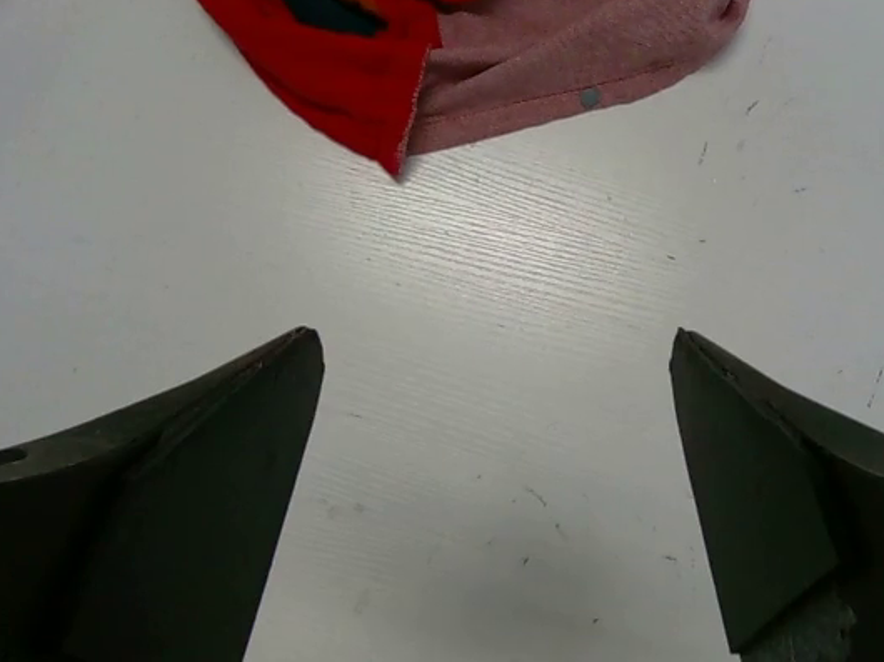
1. How far forward, along the gripper's axis, is the fabric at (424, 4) from the tips of the jaws, in cm? Number only.
30.2
2. Tell me the sideways offset of the fabric relative to the end effector. Use cm.
left: 5.7
